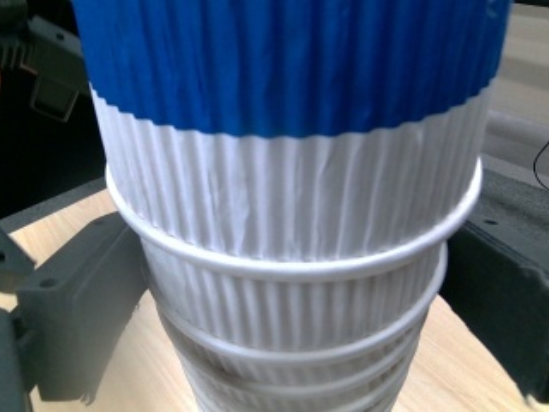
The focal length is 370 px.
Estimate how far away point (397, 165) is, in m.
0.05
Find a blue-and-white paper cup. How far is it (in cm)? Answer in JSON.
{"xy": [292, 109], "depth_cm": 4.1}
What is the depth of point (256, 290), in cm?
5.6
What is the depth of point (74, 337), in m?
0.06
